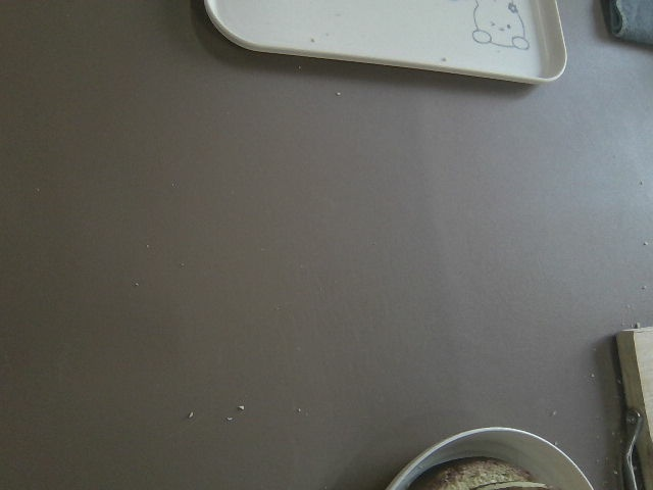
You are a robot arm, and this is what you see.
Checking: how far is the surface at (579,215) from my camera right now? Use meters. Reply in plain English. Judging by eye, the surface at (579,215) is 0.399 meters from the camera.
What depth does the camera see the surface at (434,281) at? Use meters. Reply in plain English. The surface at (434,281) lies at roughly 0.337 meters from the camera.
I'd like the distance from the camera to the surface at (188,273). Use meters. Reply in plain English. Seen from the camera, the surface at (188,273) lies at a depth of 0.278 meters.
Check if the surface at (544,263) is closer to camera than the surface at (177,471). no
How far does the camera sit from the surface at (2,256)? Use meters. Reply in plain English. From the lens, the surface at (2,256) is about 0.246 meters away.
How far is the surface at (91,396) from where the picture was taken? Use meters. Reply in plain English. The camera is separated from the surface at (91,396) by 0.249 meters.
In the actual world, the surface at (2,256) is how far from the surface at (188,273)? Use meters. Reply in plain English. Taking depth into account, the surface at (2,256) and the surface at (188,273) are 0.094 meters apart.
